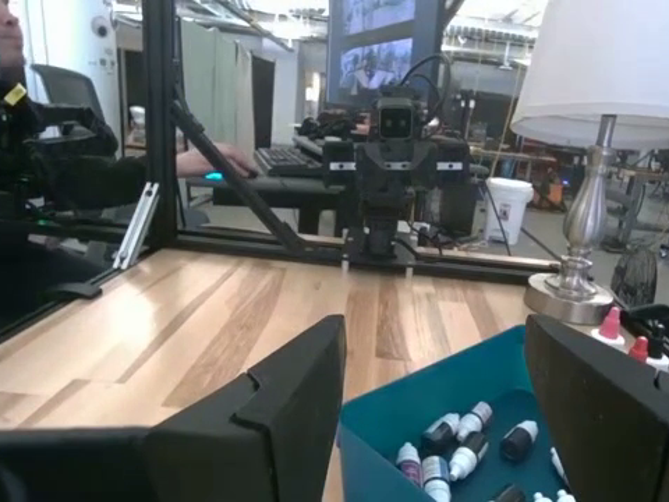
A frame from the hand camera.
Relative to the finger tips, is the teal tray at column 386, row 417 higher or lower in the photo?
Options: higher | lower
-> lower
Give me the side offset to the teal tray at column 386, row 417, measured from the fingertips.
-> Left: 0.015 metres
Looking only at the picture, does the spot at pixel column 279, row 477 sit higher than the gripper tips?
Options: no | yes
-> no
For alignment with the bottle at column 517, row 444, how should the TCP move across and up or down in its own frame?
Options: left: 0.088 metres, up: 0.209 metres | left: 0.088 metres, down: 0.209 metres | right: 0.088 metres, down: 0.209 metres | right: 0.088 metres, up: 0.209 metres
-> right: 0.088 metres, down: 0.209 metres
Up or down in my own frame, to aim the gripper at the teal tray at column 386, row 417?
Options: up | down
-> down
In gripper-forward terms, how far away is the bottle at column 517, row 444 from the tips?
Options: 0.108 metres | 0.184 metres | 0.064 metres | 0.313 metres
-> 0.184 metres
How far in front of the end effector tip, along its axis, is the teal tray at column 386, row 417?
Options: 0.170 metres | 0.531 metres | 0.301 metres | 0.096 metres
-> 0.170 metres
